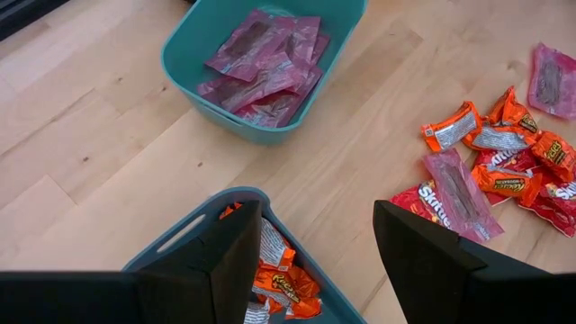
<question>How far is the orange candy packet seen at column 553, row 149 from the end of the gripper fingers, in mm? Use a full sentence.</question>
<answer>The separation between the fingertips and the orange candy packet seen at column 553, row 149 measures 405 mm.</answer>
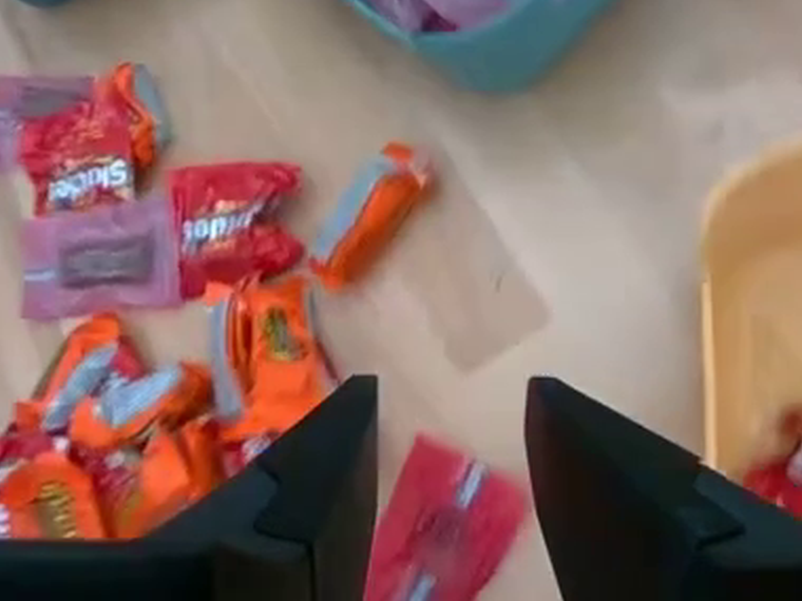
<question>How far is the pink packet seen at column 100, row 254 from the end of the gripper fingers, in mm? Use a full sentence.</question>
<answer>The separation between the fingertips and the pink packet seen at column 100, row 254 measures 327 mm.</answer>
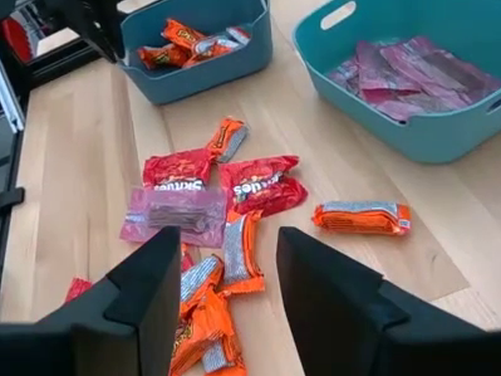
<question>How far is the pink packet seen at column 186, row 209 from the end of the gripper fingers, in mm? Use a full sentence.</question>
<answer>The separation between the fingertips and the pink packet seen at column 186, row 209 measures 308 mm.</answer>
